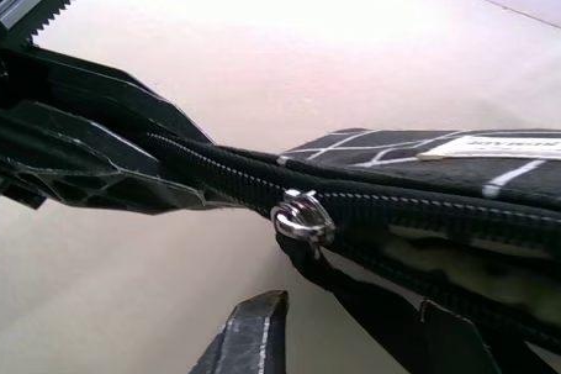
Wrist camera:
Input: what depth is the zipper slider at column 301, row 217 at
Output: 85 millimetres
Input: Determine the physical width of the zipper slider at column 301, row 217.
Output: 11 millimetres
